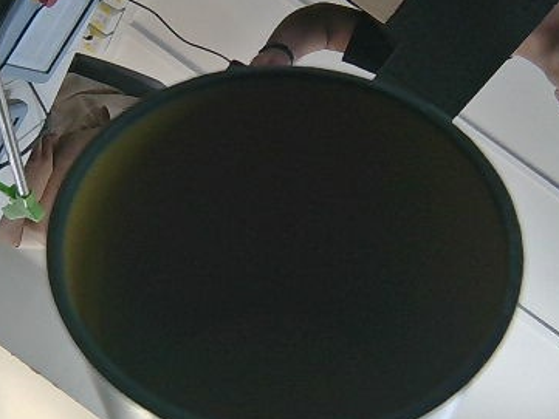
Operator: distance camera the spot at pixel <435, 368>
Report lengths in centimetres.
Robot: 14.7 cm.
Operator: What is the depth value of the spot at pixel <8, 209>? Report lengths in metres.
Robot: 1.223 m.
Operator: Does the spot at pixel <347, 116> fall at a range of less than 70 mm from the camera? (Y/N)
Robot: N.
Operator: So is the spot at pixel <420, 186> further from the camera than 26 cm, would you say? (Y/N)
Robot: N.
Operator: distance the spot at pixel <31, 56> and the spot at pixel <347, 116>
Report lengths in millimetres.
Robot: 909 mm.
